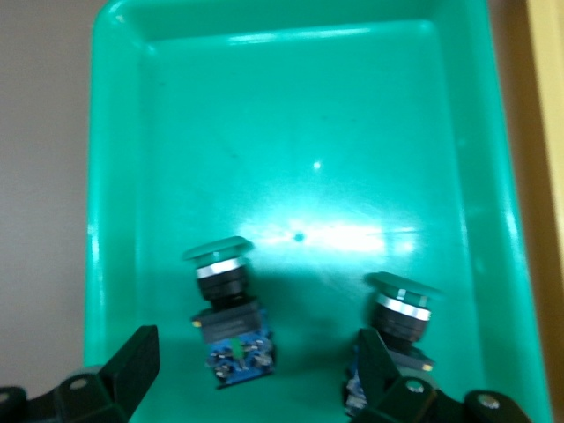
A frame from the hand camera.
i need the depth for the green tray at (x=291, y=123)
Report lengths in centimetres. Number only.
22.9

How far is point (x=465, y=226) from me, looking through this camera? Report lengths in centimetres. Number only.
21.3

For this image, determine the depth of point (x=422, y=395). Report lengths in centimetres. Number only.
10.1

Has point (x=281, y=40) got more than 12 cm of space between it and the camera?
Yes.

Tell me if point (x=460, y=23) is beyond 10 cm from the camera.
Yes.

How far apart are point (x=86, y=74) and the green tray at (x=291, y=123) in real space, point to point? Report lengths in centimetres. Number only.
15.3

Camera-to-point (x=86, y=74) range? Report lengths in centimetres. Number only.
24.3

Checking: how far is point (x=140, y=122) from my camera right now? Report lengths in centimetres. Number only.
23.3

